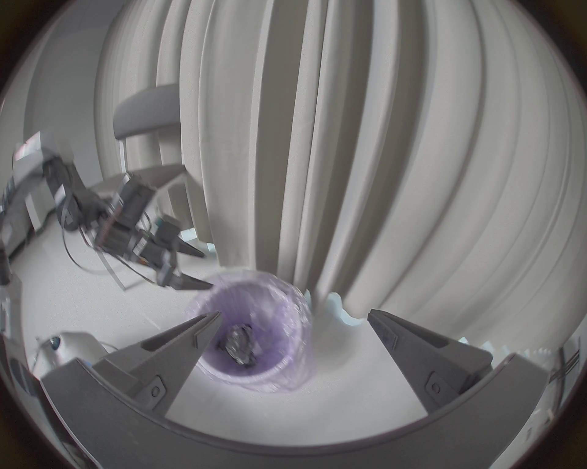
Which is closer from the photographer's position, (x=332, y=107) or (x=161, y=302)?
(x=332, y=107)

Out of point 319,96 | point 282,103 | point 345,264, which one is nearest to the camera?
point 319,96

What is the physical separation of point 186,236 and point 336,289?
0.87 meters

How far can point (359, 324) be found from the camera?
548mm

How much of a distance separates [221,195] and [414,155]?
543 mm

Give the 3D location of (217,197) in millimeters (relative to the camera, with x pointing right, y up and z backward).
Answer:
(-253, 129, -492)

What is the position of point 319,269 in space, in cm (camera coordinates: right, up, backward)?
(8.3, -10.4, -48.2)

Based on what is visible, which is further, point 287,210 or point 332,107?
point 287,210

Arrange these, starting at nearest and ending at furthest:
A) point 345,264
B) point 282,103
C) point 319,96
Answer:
point 319,96 < point 282,103 < point 345,264

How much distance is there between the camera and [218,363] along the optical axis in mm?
229

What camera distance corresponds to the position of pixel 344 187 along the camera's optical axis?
34.4 centimetres

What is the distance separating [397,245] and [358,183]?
195 millimetres

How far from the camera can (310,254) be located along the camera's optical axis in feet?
1.37

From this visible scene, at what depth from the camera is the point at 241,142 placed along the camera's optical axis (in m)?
0.41

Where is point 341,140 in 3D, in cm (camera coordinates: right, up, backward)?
(9.6, 19.1, -28.2)

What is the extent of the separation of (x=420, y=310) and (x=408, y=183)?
418 millimetres

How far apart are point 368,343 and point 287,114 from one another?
0.75 meters

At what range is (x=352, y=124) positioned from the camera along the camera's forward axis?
27.1 cm

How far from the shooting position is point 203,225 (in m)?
0.72

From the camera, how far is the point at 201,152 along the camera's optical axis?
400mm

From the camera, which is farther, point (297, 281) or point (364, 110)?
point (297, 281)

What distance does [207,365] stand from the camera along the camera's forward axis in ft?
0.67

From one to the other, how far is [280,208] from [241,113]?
0.30 meters
